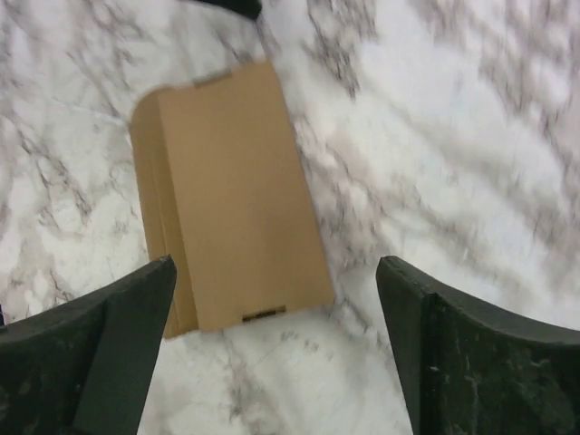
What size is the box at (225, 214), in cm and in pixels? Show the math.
True span ≈ 17.4 cm
Endpoints: (195, 85), (250, 319)
Apparent span = √((250 - 195)² + (319 - 85)²) = 240 px
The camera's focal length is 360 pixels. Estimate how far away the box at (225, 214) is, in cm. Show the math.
Depth = focal length · true span / apparent span = 360 · 17.4 / 240 = 26.1 cm
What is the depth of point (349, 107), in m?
0.30
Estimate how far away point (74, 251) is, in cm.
32.6
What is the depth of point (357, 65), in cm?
30.0
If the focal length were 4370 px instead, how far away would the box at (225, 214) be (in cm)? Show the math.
Depth = focal length · true span / apparent span = 4370 · 17.4 / 240 = 316.8 cm
